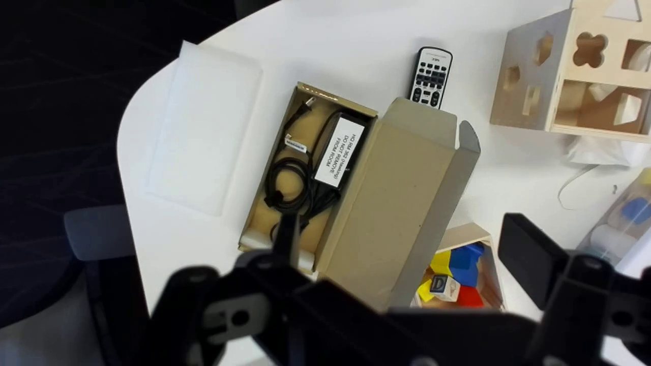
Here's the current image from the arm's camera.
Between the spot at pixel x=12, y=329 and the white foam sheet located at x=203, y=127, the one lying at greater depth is the spot at pixel x=12, y=329.
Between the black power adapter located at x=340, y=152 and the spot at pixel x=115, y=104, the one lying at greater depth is the spot at pixel x=115, y=104.
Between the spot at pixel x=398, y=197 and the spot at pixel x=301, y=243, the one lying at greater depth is the spot at pixel x=301, y=243.
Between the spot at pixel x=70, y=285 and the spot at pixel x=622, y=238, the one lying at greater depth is the spot at pixel x=70, y=285.
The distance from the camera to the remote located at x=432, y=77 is 54.3 centimeters.
